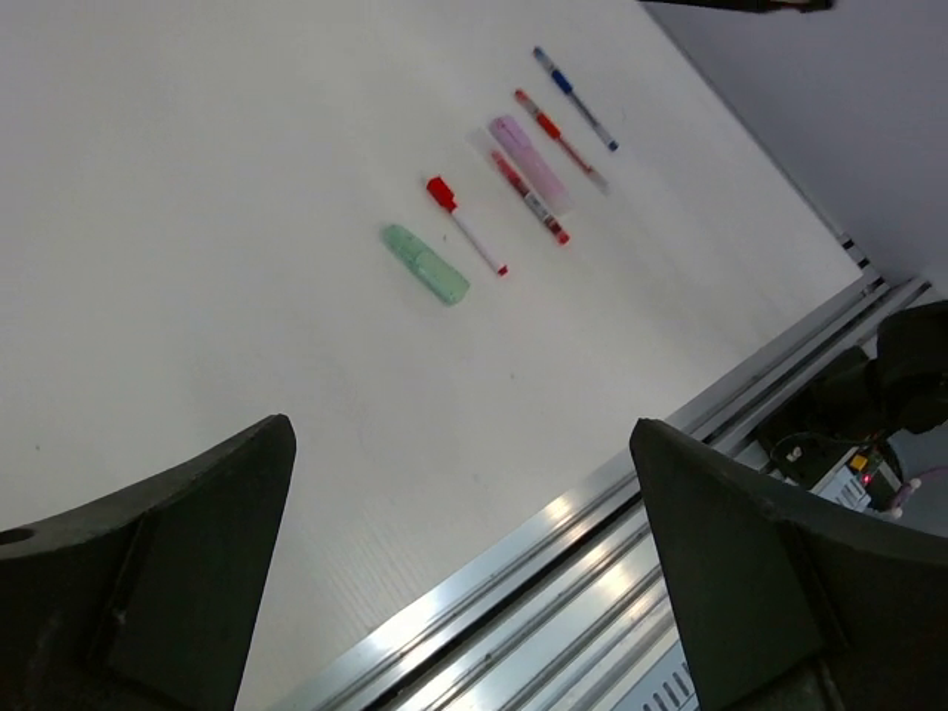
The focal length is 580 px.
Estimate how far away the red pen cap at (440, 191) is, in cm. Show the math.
Physical size ≈ 3.3 cm
Edges: (430, 179), (453, 208)
Apparent size = √((453 - 430)² + (208 - 179)²) = 37 px
Depth = focal length · physical size / apparent size = 580 · 3.3 / 37 = 51.7 cm
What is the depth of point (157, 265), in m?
0.405
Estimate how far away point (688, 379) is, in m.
0.524
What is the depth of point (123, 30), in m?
0.477
